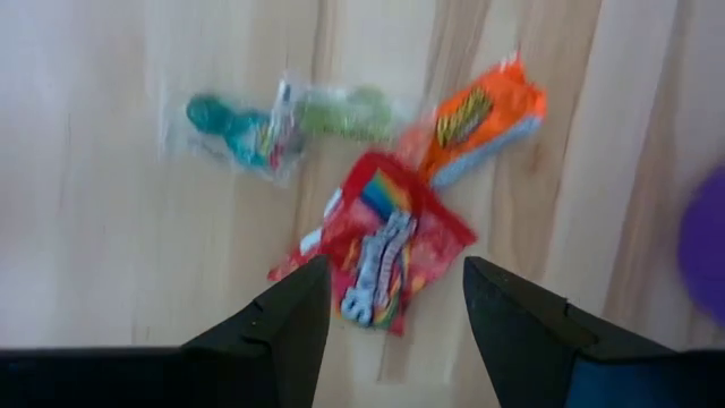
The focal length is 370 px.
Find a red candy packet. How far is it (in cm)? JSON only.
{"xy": [391, 238], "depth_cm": 17.5}
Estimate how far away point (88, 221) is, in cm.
17.5
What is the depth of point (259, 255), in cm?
18.8
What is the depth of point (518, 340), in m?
0.08
